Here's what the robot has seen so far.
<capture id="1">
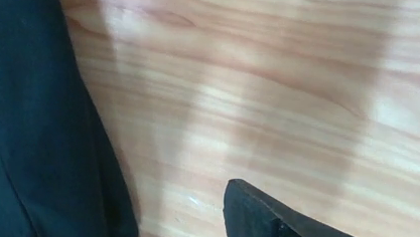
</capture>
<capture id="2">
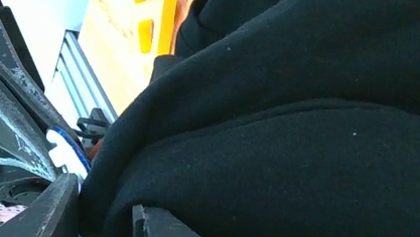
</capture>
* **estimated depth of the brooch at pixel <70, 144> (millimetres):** 143
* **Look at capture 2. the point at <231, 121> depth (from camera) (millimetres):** 144
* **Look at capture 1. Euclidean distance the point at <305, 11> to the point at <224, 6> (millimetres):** 25
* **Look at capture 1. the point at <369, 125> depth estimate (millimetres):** 153
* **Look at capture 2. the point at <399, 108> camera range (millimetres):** 176
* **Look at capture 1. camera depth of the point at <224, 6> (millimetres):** 145
